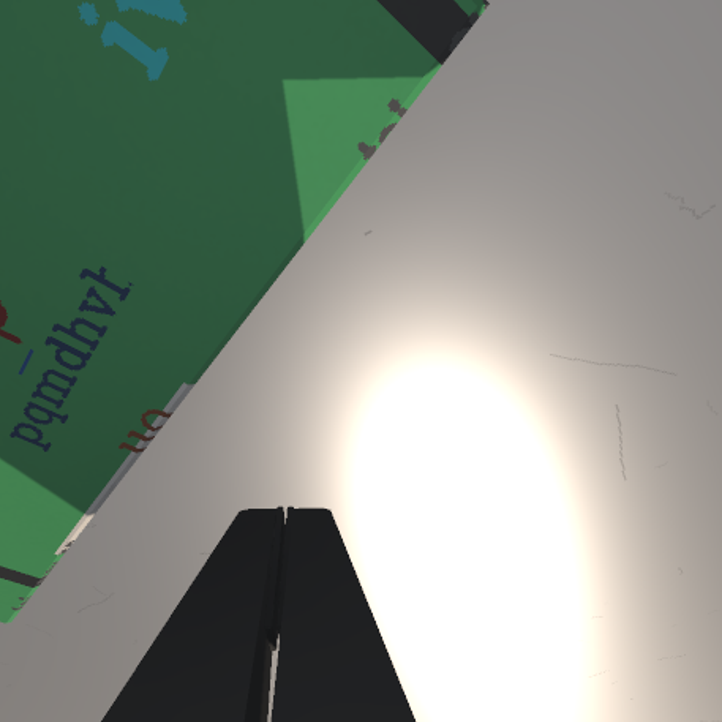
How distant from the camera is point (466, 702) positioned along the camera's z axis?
0.267m

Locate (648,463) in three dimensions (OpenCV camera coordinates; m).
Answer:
(0.089, 0.032, 0.161)

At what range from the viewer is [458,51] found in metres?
0.092

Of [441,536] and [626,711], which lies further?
[626,711]

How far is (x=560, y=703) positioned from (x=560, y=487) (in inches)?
7.22

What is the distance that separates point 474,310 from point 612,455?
0.237 ft

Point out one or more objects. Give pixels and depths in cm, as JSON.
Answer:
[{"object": "box", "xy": [116, 195], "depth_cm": 4.6}]

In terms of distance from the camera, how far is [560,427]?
149mm

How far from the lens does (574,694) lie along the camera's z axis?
0.872ft

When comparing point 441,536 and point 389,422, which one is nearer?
point 389,422

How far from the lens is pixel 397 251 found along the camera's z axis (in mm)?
114

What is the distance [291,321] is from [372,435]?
0.044m

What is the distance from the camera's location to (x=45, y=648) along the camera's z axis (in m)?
0.215

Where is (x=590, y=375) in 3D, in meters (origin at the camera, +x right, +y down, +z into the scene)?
(0.061, 0.004, 0.138)

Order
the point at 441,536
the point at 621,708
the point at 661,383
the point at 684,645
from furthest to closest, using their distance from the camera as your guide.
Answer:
the point at 621,708 > the point at 684,645 > the point at 441,536 > the point at 661,383

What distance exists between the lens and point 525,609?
21.1cm

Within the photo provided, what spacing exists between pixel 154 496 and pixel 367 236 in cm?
10.9

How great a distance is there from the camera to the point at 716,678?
0.261 meters
